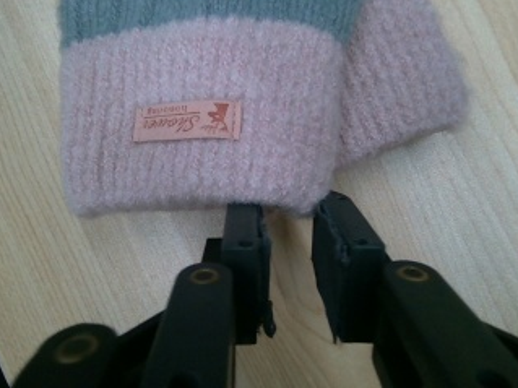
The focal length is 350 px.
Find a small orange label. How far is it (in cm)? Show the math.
Position in the image: (207, 119)
Opposite edges: (134, 122), (240, 119)
Size in the image = √((240 − 134)² + (122 − 119)²) = 106 px
Real size ≈ 3.1 cm
Distance from the camera = focal length × real size / size in the image = 350 × 3.1 / 106 = 10.2 cm
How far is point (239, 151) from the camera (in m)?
0.102
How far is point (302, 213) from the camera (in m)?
0.091
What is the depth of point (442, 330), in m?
0.055
